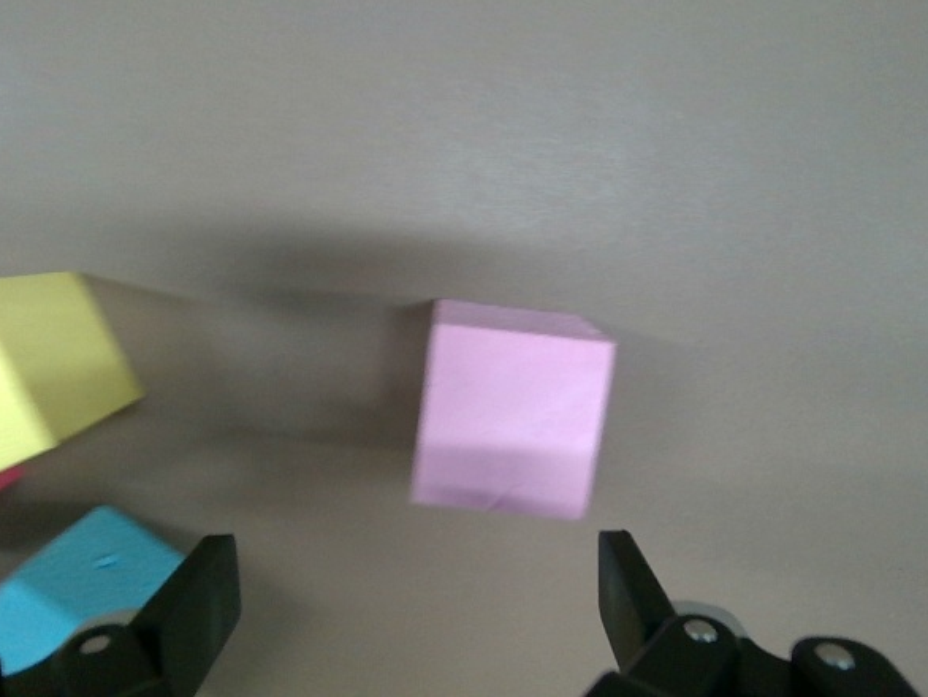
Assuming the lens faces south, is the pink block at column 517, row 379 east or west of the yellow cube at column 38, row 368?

west

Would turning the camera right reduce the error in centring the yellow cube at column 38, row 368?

no

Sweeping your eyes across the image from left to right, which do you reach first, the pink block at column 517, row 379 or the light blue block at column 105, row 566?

the light blue block

